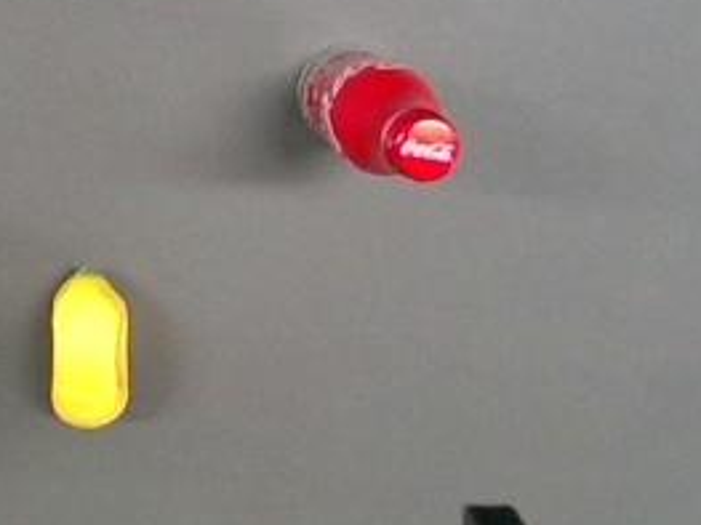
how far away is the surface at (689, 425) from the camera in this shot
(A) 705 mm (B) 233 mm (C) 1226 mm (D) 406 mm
A
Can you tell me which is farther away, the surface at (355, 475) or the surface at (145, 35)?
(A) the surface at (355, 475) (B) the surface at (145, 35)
A
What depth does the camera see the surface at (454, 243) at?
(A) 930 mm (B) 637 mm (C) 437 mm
B
